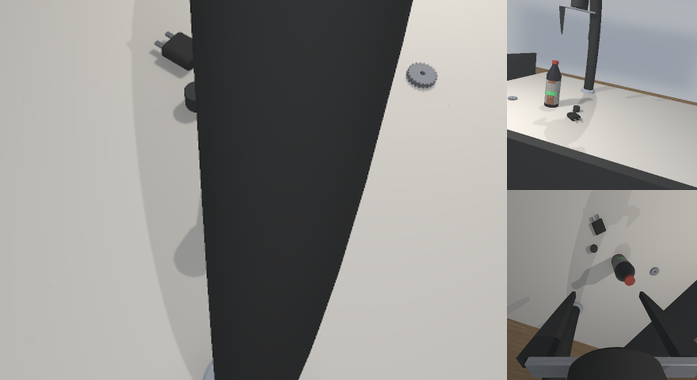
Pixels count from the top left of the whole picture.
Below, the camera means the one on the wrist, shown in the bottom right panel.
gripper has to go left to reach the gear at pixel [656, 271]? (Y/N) N
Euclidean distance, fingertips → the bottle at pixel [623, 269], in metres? The bottle at pixel [623, 269] sits 0.168 metres from the gripper's fingertips.
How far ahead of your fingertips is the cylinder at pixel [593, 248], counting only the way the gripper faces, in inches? The forward offset of the cylinder at pixel [593, 248] from the gripper's fingertips along the gripper's axis is 12.0 inches.
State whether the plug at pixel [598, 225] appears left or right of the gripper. For alignment with the plug at pixel [598, 225], the direction of travel is left.
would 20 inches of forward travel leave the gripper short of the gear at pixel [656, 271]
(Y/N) N
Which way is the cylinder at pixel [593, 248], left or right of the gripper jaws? To line up with the cylinder at pixel [593, 248], the gripper must shift left.
